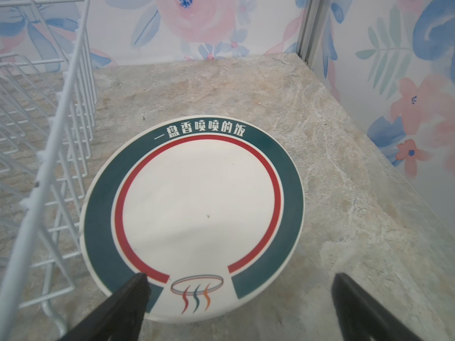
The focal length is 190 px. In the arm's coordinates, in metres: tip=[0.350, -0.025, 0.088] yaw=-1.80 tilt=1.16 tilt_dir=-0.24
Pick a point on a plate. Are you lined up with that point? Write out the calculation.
Plate: pixel (192, 215)
Going straight down, the gripper lands at: (237, 297)
Gap right in the image ≈ -0.039 m
Gap up in the image ≈ 0.060 m
Image right, in the arm's axes = (cos(yaw), sin(yaw)) = (cos(-1.80), sin(-1.80)) = (-0.227, -0.974)
Image up, in the arm's axes = (-sin(yaw), cos(yaw)) = (0.974, -0.227)
Move = gap right × image right + gap up × image up = -0.039 × (-0.227, -0.974) + 0.060 × (0.974, -0.227) = (0.067, 0.024) m
Goal = tip + move = (0.350, -0.025) + (0.067, 0.024) = (0.417, -0.001) m
Length of the move = √(0.067² + 0.024²) = 0.071 m
Lined up (within 0.02 m)? 0.071 ≥ 0.02, so no
